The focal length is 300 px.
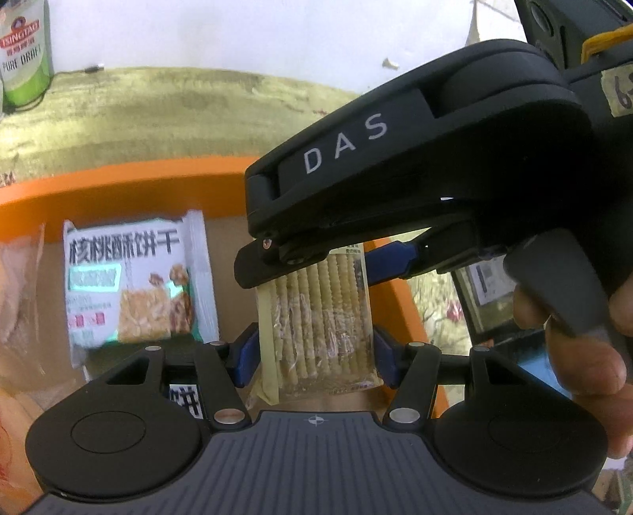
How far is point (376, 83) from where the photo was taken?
373mm

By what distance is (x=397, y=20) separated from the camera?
0.905 feet

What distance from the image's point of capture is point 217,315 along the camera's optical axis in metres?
0.190

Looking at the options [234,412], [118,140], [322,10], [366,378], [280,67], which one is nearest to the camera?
[234,412]

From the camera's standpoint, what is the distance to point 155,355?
0.280ft

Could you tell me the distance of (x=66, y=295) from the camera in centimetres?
12.6

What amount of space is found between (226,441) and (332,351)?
7.8 cm

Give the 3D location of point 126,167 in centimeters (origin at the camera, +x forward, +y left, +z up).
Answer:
(15.7, 12.2, 6.0)

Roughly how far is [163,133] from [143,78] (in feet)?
0.372

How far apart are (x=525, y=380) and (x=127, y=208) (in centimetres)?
22.0

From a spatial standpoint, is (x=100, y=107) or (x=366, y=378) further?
(x=100, y=107)

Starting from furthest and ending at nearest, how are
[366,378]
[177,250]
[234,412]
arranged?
[177,250]
[366,378]
[234,412]

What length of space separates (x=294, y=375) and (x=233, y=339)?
82mm

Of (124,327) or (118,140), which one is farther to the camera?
(118,140)

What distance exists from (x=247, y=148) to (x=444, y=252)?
21.7 cm

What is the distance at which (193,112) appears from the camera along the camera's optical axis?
0.856ft

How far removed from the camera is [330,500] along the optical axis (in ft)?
0.126

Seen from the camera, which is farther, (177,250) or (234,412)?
(177,250)

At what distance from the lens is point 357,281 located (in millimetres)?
133

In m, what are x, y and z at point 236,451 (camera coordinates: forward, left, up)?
(0.050, 0.016, -0.038)

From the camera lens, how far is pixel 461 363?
3.44 inches

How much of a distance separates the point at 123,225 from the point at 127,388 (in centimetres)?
13.1

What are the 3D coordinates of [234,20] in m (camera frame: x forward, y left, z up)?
(0.248, 0.093, 0.275)
